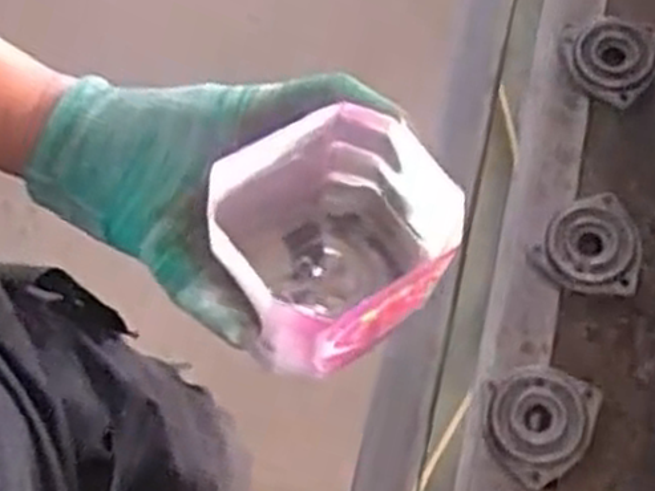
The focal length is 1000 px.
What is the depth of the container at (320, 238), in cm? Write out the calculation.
Endpoints: (237, 286), (450, 177)
Physical span ≈ 10.0 cm
Span in the image = sqrt((450 - 237)^2 + (286 - 177)^2) = 239 px
Depth = focal length * physical span / span in the image = 1000 * 10.0 / 239 = 41.8 cm
